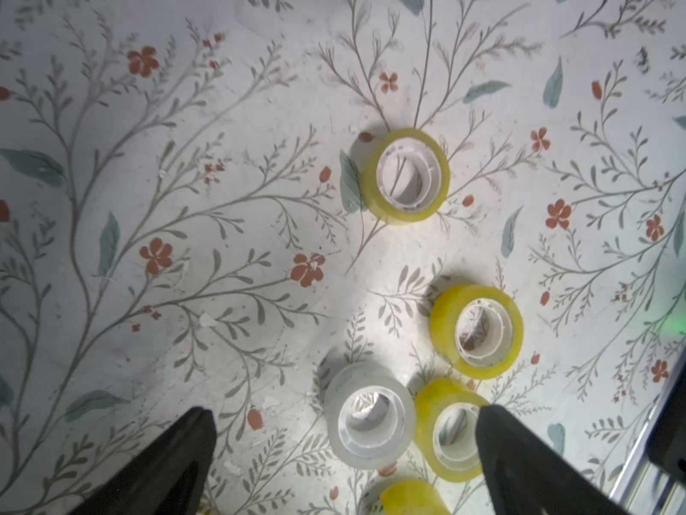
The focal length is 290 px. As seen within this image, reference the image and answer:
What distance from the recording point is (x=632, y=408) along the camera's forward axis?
19.8 cm

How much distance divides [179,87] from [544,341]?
252 millimetres

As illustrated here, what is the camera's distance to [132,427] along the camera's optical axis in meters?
0.143

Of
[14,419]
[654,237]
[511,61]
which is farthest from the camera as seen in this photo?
[654,237]

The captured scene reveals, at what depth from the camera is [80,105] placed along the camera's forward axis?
0.451 ft

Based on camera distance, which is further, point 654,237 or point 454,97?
point 654,237

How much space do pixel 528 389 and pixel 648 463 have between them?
0.109 meters

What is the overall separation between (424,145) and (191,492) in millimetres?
162

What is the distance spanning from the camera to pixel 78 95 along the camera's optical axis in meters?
0.137

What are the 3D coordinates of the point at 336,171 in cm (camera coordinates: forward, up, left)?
(16.0, 4.5, 0.3)

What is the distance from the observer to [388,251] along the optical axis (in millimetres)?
166

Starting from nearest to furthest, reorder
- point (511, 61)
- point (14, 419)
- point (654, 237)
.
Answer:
1. point (14, 419)
2. point (511, 61)
3. point (654, 237)

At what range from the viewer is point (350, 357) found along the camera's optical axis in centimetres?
16.3

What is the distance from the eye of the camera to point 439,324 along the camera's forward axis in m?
0.163

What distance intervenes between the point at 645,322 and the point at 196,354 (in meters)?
0.288

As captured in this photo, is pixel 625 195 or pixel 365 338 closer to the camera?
pixel 365 338

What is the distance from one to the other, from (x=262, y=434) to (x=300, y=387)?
0.030 meters

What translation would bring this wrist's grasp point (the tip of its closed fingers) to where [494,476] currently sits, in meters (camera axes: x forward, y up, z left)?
(-0.009, -0.011, -0.045)

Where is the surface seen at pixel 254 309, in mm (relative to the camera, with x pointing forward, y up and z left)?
(153, -26, 47)

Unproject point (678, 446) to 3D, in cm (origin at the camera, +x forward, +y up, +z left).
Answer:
(19.2, -11.8, -22.3)

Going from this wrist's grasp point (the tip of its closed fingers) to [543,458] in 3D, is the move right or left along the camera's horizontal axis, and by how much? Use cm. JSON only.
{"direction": "right", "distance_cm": 4.8}

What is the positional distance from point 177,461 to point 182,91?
151 millimetres

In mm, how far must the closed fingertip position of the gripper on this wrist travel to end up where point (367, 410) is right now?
78

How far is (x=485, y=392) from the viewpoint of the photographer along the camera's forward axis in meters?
0.179

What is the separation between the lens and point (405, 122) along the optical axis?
167mm

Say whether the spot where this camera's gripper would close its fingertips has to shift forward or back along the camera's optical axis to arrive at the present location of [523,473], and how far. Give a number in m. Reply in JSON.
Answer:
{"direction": "back", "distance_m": 0.022}

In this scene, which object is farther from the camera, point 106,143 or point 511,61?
point 511,61
